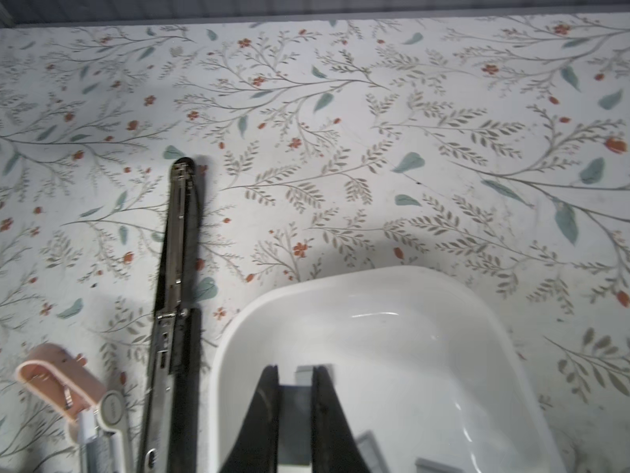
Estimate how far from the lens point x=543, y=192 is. about 24.3 centimetres
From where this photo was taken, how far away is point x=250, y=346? about 17.6 centimetres
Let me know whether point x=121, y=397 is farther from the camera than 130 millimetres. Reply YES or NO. YES
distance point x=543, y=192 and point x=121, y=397 about 38.8 centimetres
